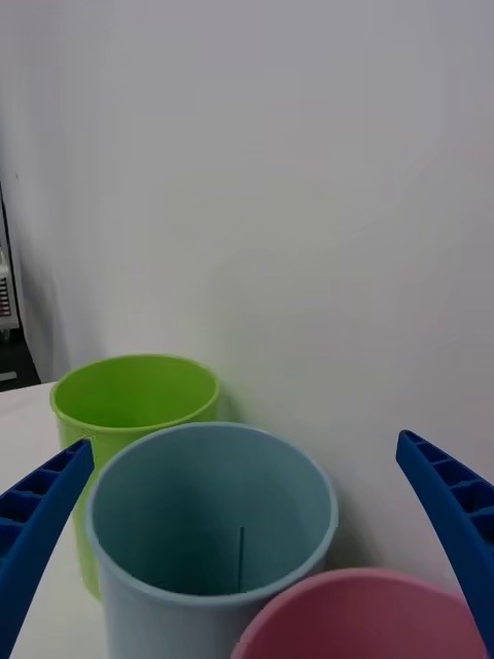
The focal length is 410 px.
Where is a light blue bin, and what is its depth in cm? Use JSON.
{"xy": [189, 541], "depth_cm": 36.9}
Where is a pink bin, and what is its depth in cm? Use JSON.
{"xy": [340, 614], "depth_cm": 21.5}
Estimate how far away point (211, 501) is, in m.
0.36
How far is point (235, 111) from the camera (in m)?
0.37
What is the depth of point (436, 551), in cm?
25.4
